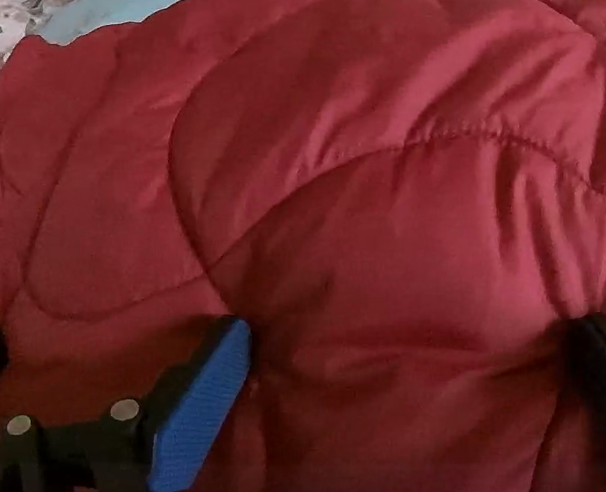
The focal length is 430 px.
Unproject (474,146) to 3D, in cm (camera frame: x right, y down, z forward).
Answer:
(4.7, -2.7, 10.9)

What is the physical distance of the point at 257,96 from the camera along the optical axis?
0.469ft

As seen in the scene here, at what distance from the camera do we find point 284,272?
11.4 cm

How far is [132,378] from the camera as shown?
11.9 centimetres

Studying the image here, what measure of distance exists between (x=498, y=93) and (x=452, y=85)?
1.4cm

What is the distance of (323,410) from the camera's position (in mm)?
99

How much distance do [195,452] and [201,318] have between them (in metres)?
0.044

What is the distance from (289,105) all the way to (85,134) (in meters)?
0.095

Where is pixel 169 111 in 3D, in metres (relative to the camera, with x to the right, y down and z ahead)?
(-0.056, -0.052, 0.162)

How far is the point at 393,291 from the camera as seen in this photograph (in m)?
0.101

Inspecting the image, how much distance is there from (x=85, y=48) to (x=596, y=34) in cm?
29.4

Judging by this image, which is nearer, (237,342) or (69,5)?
(237,342)

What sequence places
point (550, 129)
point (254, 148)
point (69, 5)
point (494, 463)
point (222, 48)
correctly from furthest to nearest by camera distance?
point (69, 5) → point (222, 48) → point (254, 148) → point (550, 129) → point (494, 463)

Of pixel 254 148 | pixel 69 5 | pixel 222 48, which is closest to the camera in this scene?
pixel 254 148

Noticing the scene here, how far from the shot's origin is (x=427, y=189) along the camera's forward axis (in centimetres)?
10.8

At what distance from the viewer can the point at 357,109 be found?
0.121 meters

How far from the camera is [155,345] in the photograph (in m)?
0.122

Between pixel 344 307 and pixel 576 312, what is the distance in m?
0.059

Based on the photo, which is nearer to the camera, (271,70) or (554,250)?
(554,250)

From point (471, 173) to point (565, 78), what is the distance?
54 millimetres

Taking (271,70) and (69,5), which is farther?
(69,5)

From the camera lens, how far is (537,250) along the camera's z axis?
0.096 m

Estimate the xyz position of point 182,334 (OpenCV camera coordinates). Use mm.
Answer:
(-36, 26, 122)
